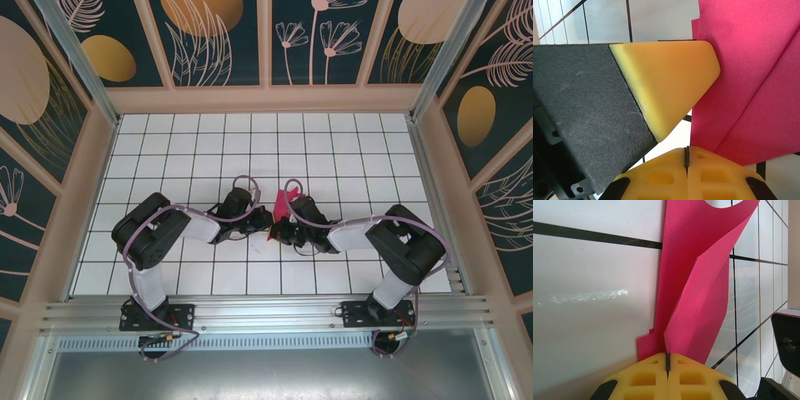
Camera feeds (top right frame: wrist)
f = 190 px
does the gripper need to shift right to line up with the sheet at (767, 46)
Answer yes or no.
yes
